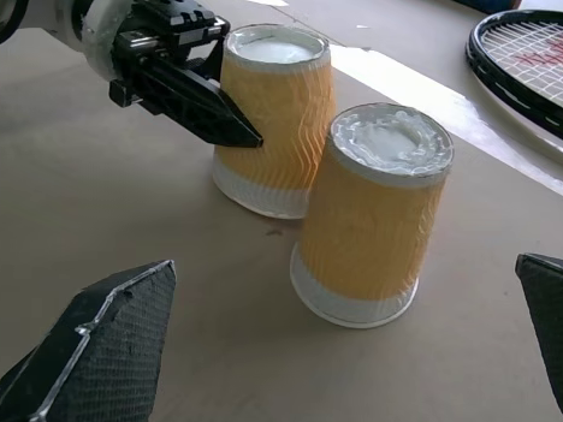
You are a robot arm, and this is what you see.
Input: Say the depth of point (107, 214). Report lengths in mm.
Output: 255
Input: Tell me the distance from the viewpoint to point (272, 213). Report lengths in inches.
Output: 10.2
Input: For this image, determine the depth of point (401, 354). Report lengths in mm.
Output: 204
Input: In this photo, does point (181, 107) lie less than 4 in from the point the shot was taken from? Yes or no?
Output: No.
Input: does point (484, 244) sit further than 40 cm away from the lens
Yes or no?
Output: No.
